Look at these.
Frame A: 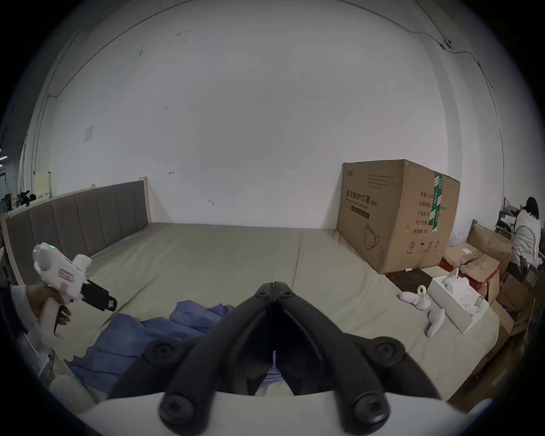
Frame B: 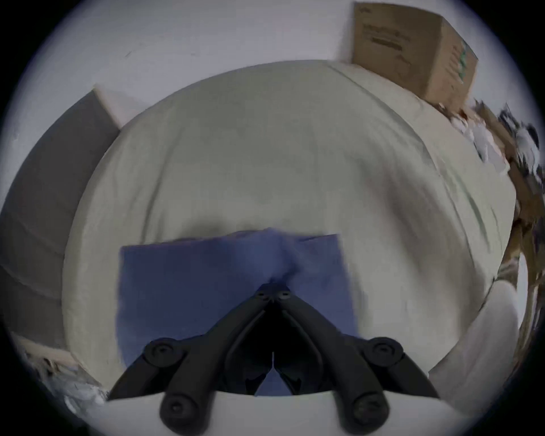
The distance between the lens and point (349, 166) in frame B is 19.0 cm.
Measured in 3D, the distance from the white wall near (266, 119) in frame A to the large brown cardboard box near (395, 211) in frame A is 94.0 cm.
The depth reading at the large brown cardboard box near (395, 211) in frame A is 52.9 cm.
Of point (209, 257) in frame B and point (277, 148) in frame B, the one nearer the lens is point (209, 257) in frame B.
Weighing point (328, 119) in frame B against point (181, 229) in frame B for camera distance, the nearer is point (181, 229) in frame B.
